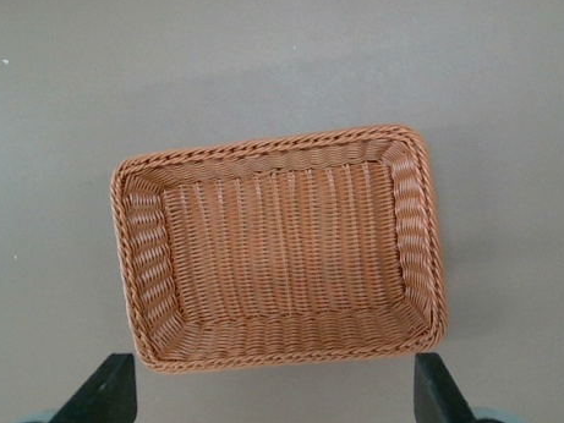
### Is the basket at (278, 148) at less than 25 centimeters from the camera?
No.

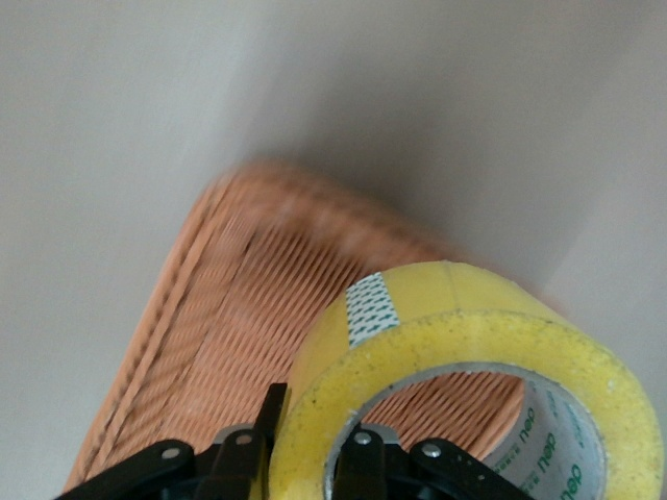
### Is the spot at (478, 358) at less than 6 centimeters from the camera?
No.

